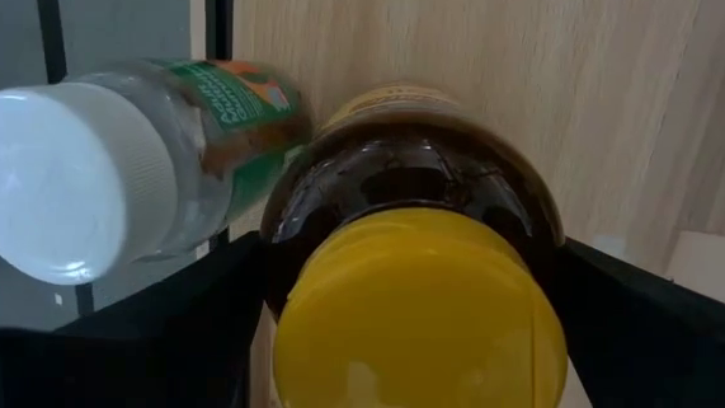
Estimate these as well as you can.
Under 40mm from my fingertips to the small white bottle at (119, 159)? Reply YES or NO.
NO

